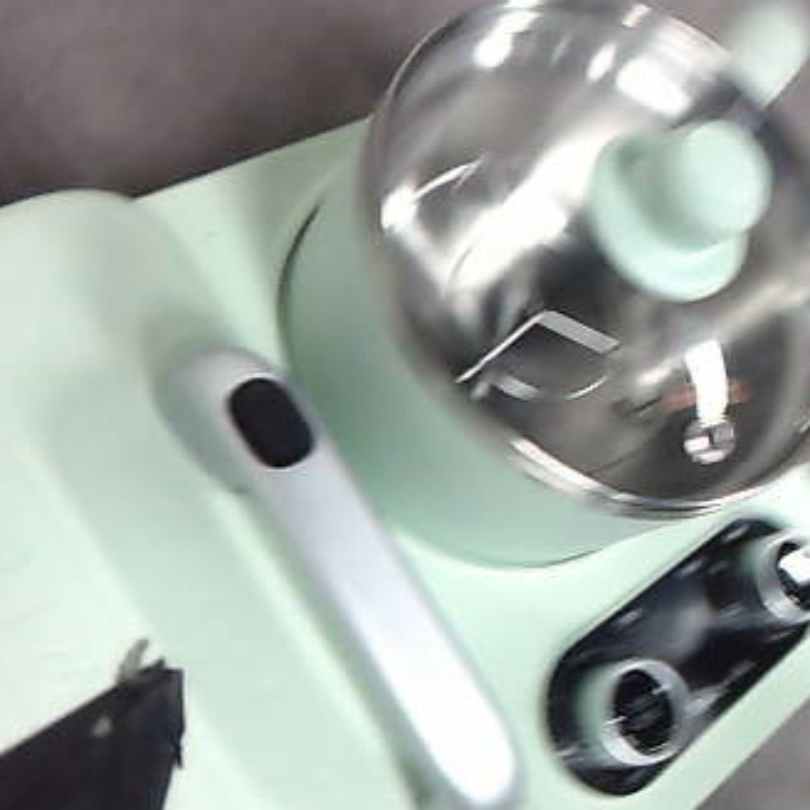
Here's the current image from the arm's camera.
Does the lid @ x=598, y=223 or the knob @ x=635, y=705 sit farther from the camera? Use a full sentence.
Between the lid @ x=598, y=223 and the knob @ x=635, y=705, the more distant from the lens is the knob.
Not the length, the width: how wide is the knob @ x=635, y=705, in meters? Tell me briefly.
The true width of the knob @ x=635, y=705 is 0.038 meters.
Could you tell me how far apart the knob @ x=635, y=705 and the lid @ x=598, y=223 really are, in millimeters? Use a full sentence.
The 3D distance between the knob @ x=635, y=705 and the lid @ x=598, y=223 comes to 154 millimeters.
